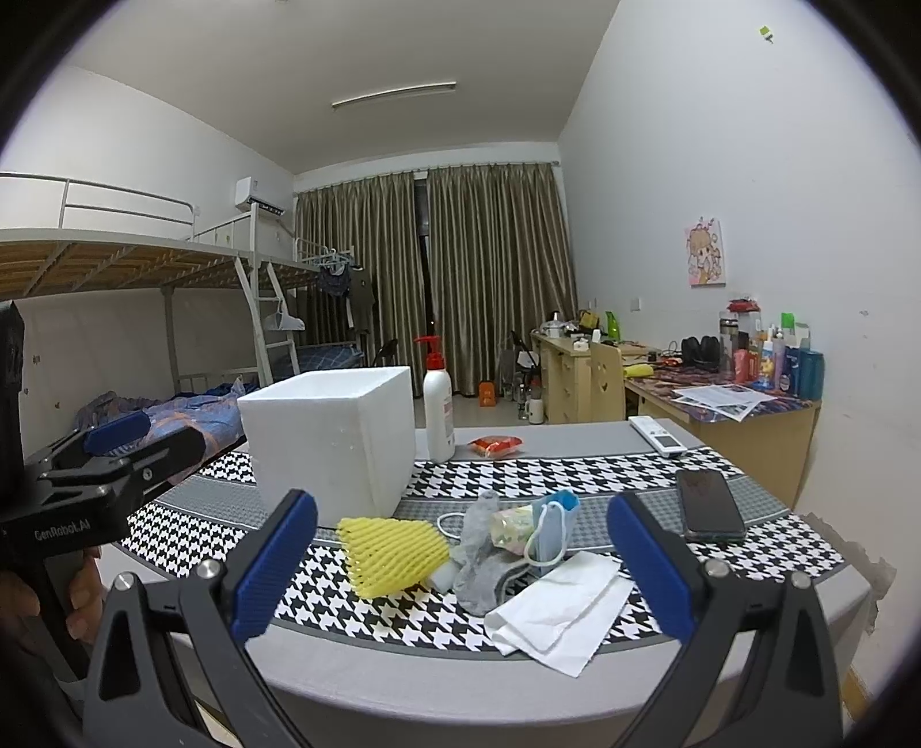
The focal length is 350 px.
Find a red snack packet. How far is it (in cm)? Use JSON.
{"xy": [494, 445], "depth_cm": 56.1}
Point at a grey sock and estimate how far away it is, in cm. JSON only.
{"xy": [480, 569], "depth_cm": 27.8}
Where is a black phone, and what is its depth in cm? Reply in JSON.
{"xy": [708, 504], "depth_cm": 33.1}
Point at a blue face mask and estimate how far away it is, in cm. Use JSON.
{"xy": [552, 524], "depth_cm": 26.5}
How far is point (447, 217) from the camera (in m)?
3.73
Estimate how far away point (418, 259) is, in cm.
386.7
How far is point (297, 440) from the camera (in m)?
0.35
